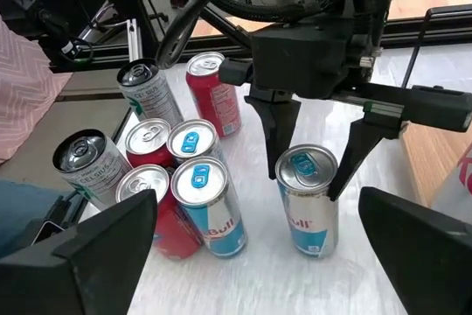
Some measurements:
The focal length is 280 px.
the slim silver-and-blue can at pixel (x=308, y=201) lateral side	right
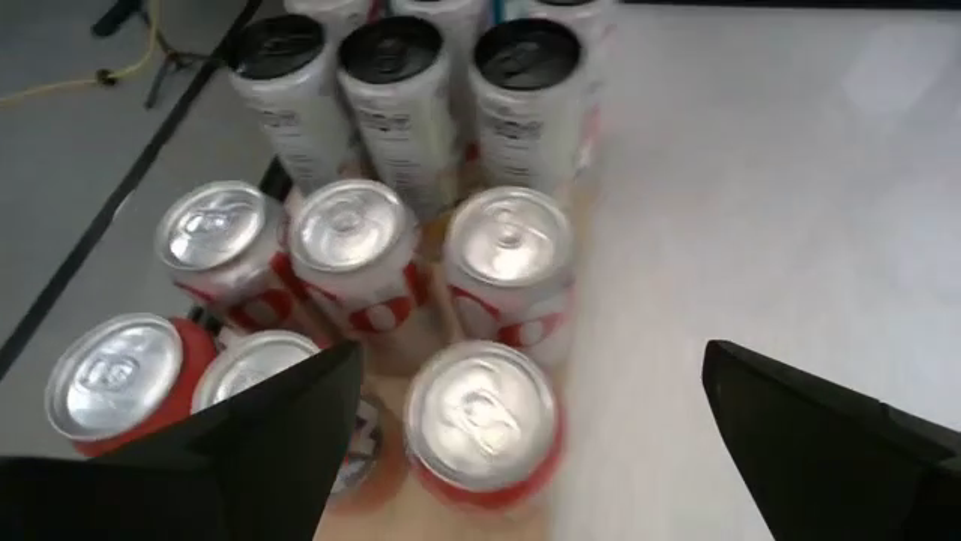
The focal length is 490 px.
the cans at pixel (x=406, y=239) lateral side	left
